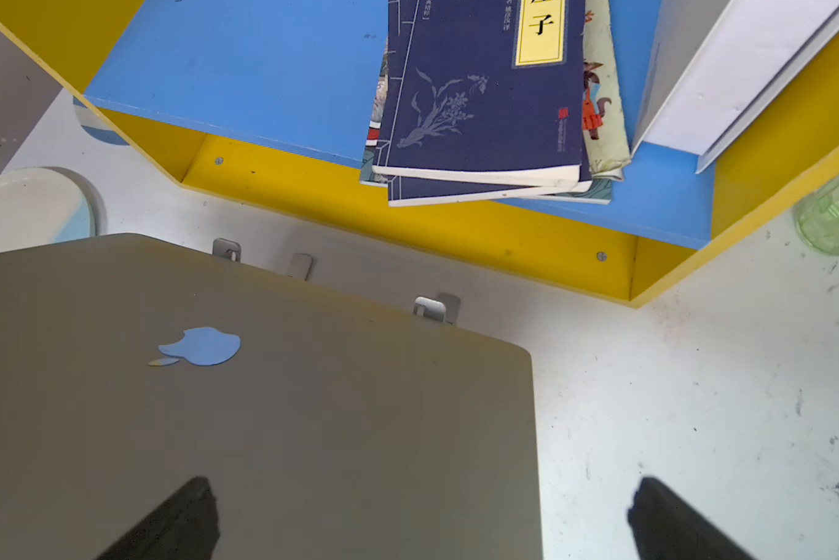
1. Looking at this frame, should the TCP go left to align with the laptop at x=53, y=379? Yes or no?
Yes
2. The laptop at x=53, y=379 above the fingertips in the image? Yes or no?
Yes
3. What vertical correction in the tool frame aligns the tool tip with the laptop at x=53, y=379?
Down by 20 mm
